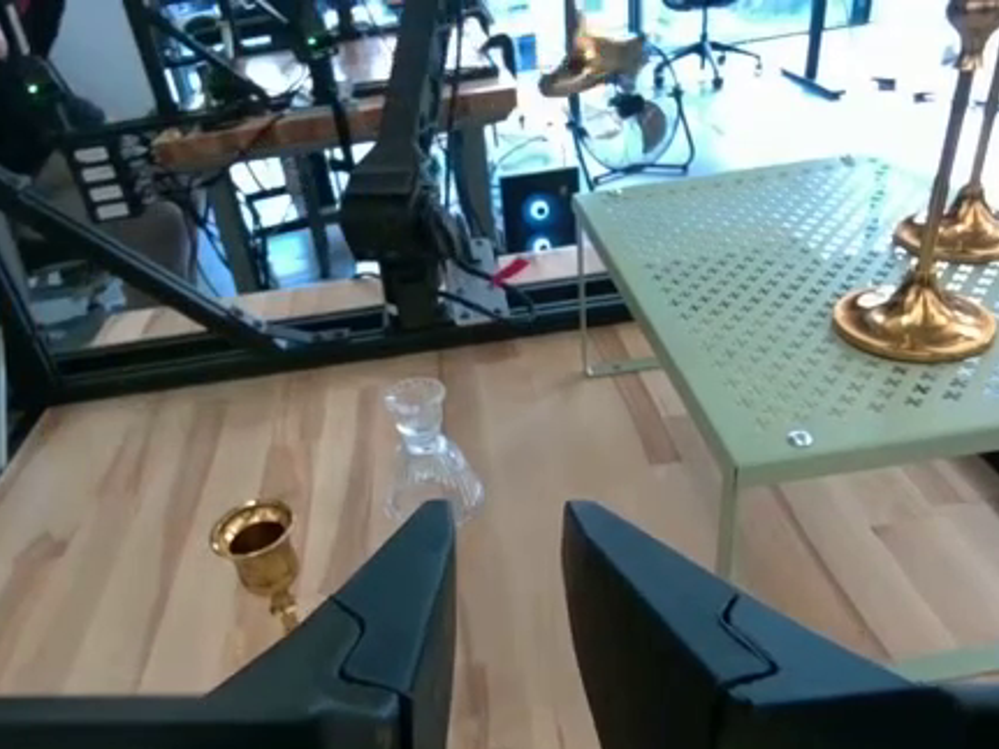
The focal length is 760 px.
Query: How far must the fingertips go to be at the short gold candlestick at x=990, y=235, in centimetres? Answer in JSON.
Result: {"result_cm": 40.9}
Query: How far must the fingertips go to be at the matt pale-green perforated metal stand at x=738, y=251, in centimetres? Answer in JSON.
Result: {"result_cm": 38.6}
